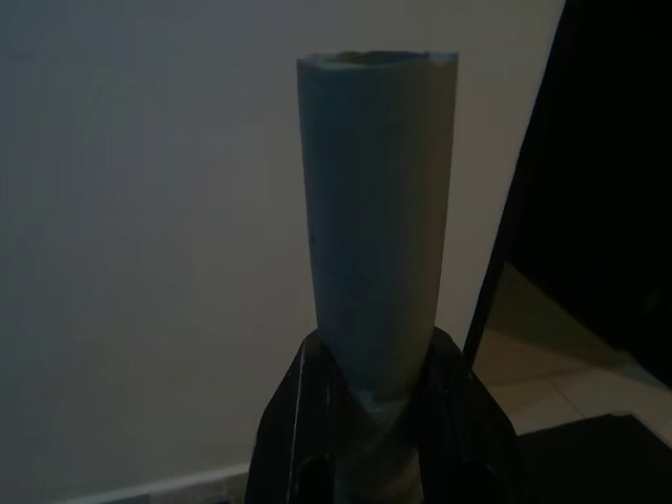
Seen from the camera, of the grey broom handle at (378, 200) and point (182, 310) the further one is point (182, 310).
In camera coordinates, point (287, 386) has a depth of 2.9 inches.
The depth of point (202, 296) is 20.3 inches.
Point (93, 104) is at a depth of 15.6 inches.
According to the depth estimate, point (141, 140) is 16.5 inches from the camera.
